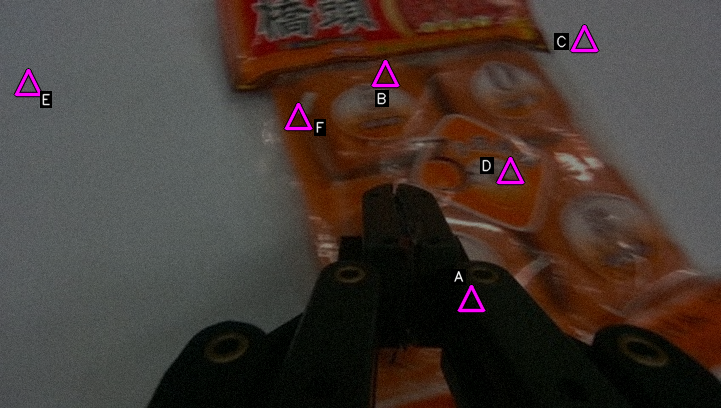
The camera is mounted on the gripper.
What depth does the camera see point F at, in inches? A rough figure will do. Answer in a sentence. The camera is 7 in from point F.
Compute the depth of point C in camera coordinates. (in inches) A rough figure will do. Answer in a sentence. It's 10 in away.
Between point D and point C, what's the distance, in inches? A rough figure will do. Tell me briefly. About 6 in.
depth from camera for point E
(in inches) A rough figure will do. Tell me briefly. 7 in or so.
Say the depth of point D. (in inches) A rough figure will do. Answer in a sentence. That's 6 in.
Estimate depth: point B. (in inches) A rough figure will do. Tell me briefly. Depth: 7 in.
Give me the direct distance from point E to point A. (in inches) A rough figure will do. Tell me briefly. approx 9 in
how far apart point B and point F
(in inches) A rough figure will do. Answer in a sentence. The distance is about 2 in.
